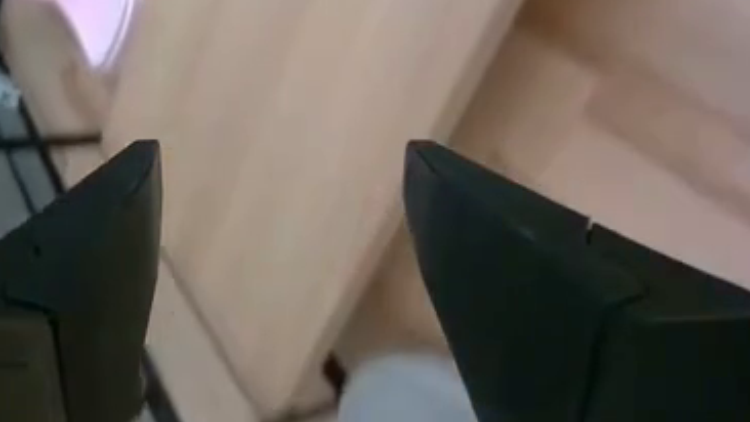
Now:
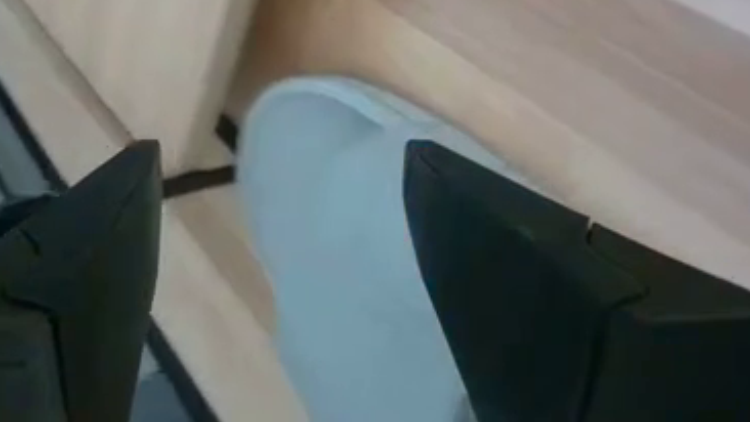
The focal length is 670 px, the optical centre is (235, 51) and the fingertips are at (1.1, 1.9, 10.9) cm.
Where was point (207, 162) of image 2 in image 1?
[307, 401]
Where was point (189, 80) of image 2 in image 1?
[309, 315]
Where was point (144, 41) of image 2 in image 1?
[252, 266]
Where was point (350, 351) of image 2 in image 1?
out of view
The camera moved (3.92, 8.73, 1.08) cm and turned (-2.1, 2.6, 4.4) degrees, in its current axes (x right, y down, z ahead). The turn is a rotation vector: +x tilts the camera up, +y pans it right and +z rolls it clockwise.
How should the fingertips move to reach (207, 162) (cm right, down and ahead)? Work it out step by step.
Match in image 1: (307, 401)
Lens distortion: small
Corrected for the turn = (307, 401) rotated by (2.1, -2.6, -4.4) degrees = (300, 364)
Parallax in y = 364 - 162 = 202 px
Pixels from centre = 364 - 51 = 313 px
Depth = (focal length * move down - pixels from centre * move ahead) / parallax = (670 * 8.73 - 313 * 1.08) / 202 = (5849.1 - 338.04) / 202 = 5511.06 / 202 = 27.3 cm
Right of the camera = (x - centre x) * depth / focal length = (207 - 235) * 27.3 / 670 = -1.1 cm
Down from the camera = (y - centre y) * depth / focal length = (162 - 51) * 27.3 / 670 = 4.5 cm
Offset = (right, down, depth) - fingertips = (-1.1, 4.5, 27.3) - (1.1, 1.9, 10.9) = (-2.2, 2.6, 16.4) cm
Would the fingertips close on that exact spot? no
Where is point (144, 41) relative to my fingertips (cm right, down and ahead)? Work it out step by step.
Match in image 1: (252, 266)
Lens distortion: small
Corrected for the turn = (252, 266) rotated by (2.1, -2.6, -4.4) degrees = (237, 238)
Parallax in y = 238 - 41 = 197 px
Pixels from centre = 238 - 51 = 187 px
Depth = (focal length * move down - pixels from centre * move ahead) / parallax = (670 * 8.73 - 187 * 1.08) / 197 = (5849.1 - 201.96) / 197 = 5647.14 / 197 = 28.7 cm
Right of the camera = (x - centre x) * depth / focal length = (144 - 235) * 28.7 / 670 = -3.9 cm
Down from the camera = (y - centre y) * depth / focal length = (41 - 51) * 28.7 / 670 = -0.4 cm
Offset = (right, down, depth) - fingertips = (-3.9, -0.4, 28.7) - (1.1, 1.9, 10.9) = (-5.0, -2.3, 17.8) cm
Would the fingertips close on that exact spot? no
